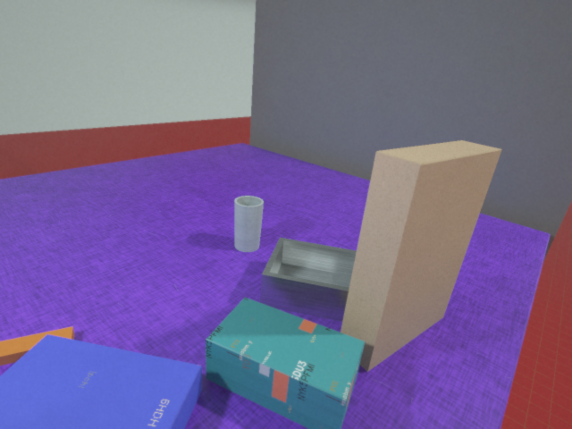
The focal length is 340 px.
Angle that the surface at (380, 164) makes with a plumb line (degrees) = 0
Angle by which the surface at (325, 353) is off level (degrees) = 0
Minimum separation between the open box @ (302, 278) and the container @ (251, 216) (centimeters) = 4.3
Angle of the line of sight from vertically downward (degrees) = 66
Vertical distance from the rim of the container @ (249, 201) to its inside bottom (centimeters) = 6.4
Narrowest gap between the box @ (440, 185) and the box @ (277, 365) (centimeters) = 1.5
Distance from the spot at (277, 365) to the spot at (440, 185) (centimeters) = 18.0
